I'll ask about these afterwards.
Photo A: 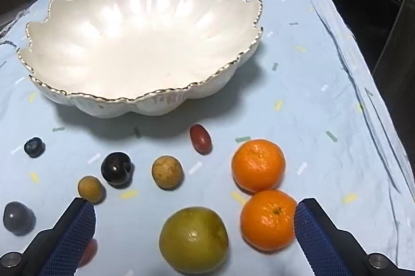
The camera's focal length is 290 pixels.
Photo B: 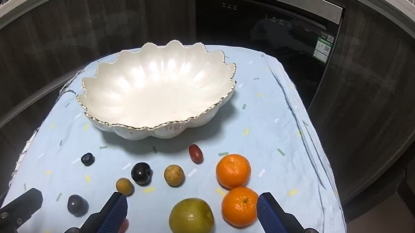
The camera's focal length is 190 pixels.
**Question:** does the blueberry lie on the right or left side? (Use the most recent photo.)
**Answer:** Left

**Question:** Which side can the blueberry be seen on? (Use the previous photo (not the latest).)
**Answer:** Left

